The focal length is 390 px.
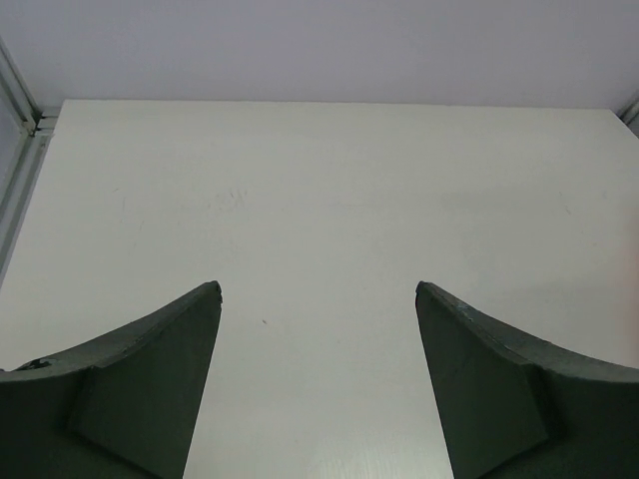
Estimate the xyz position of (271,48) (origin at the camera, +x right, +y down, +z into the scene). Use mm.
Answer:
(-83, -321, 633)

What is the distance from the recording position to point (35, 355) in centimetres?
39.9

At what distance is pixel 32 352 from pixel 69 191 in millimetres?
229

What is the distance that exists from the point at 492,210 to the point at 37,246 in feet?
2.09

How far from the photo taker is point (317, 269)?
0.51m

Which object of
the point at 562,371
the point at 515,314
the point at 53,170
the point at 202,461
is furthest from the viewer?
the point at 53,170

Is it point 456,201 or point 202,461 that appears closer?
point 202,461

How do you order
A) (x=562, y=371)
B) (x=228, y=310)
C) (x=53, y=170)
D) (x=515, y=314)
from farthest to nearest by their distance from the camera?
(x=53, y=170) → (x=515, y=314) → (x=228, y=310) → (x=562, y=371)

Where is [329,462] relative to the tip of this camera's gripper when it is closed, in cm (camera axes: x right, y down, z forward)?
(0.9, 19.4, 23.0)

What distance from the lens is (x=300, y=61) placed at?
0.66 meters

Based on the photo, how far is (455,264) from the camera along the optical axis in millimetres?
545

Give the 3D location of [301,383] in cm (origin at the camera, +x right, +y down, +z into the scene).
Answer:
(-2.3, 14.8, 41.9)

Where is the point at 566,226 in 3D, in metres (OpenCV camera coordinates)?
(0.393, -0.032, 0.625)

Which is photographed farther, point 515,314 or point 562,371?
point 515,314

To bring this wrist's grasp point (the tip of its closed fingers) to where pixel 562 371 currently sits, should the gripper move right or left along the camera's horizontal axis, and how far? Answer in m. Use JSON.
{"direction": "right", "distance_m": 0.042}

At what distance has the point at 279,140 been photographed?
0.64 metres

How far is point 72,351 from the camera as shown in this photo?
0.273ft

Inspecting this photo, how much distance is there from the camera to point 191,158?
593 mm

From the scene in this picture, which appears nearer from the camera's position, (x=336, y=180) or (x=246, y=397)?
(x=246, y=397)

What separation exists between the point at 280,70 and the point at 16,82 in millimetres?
409

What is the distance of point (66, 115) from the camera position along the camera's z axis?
61.3 cm

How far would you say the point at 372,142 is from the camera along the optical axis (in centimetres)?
67.6

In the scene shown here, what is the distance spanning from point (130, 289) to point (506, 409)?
459mm

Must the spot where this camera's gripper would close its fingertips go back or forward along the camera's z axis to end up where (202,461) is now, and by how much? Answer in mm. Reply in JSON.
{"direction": "forward", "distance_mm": 215}

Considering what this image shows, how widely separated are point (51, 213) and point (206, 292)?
1.598 feet

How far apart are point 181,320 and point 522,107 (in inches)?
35.51

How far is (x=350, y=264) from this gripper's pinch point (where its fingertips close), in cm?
37.2
